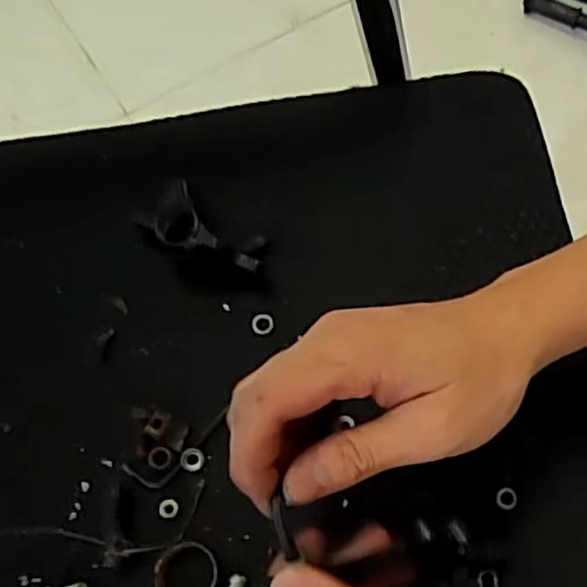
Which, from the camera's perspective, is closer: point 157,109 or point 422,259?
point 422,259

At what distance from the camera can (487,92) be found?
44.8 cm

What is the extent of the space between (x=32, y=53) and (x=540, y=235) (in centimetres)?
91.3

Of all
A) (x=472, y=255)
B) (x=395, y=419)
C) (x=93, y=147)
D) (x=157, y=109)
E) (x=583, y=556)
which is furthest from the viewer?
(x=157, y=109)

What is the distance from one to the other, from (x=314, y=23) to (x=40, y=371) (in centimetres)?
80.6

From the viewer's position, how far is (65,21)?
1140 mm

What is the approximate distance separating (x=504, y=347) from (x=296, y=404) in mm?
87

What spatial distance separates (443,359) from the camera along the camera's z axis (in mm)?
237

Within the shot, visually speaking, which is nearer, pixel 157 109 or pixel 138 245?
pixel 138 245

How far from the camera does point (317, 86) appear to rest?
111.9 centimetres

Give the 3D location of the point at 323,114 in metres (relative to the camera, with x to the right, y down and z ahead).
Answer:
(0.023, -0.112, 0.454)

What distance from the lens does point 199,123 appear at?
18.16 inches

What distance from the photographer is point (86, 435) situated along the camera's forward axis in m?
0.39

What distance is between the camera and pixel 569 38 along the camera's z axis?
101.7 cm

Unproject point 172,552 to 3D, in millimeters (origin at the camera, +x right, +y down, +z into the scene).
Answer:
(-62, 135, 347)

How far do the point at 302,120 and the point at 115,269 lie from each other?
149mm

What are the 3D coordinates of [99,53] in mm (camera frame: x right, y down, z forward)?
(-271, -342, 1124)

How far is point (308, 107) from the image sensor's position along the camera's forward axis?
0.46m

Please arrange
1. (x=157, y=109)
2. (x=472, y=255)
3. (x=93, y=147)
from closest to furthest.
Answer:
(x=472, y=255), (x=93, y=147), (x=157, y=109)

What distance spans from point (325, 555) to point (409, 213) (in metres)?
0.23

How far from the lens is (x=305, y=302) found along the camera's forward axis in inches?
15.59

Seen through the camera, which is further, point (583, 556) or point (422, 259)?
point (422, 259)

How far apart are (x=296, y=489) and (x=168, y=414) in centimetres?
15.6
